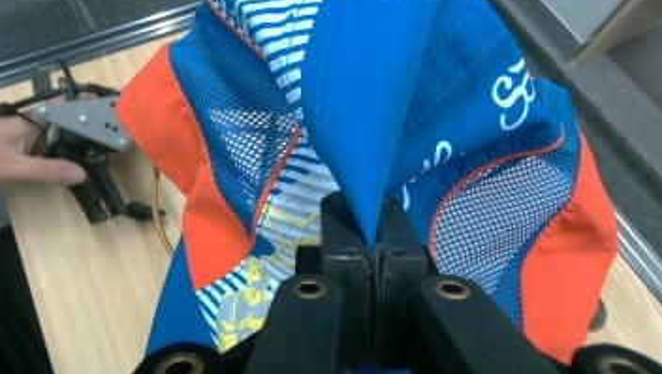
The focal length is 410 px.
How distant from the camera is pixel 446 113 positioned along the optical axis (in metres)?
0.120

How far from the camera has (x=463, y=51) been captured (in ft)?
0.376

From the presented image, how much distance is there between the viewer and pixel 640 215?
48.30 inches

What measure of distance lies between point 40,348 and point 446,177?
0.483 m

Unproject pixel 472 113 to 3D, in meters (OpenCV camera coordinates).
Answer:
(0.041, -0.021, 0.119)

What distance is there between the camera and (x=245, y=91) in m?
0.134

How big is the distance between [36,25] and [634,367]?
167.1cm

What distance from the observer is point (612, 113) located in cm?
136.2

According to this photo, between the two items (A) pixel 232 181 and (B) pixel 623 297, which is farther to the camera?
(B) pixel 623 297

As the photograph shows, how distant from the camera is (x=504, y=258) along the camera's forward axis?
13.5cm

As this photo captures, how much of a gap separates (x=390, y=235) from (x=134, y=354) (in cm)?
38.9

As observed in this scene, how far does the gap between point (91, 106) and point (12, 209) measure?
19.3 cm

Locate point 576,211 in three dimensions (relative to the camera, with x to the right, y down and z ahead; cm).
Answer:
(8.0, 0.8, 13.3)

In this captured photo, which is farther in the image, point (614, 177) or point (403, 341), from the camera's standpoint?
point (614, 177)

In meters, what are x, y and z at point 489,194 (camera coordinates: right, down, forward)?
(0.051, 0.002, 0.132)

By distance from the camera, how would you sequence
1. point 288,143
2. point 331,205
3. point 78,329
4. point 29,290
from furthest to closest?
point 29,290
point 78,329
point 288,143
point 331,205

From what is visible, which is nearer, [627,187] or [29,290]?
[29,290]

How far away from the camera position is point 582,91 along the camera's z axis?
54.68 inches

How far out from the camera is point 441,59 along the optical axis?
0.116 metres

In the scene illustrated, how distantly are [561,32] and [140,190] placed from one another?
1499mm

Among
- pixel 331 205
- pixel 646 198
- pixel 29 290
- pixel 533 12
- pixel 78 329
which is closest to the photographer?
pixel 331 205

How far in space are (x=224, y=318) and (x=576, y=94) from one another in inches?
61.71

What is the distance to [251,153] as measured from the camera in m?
0.135
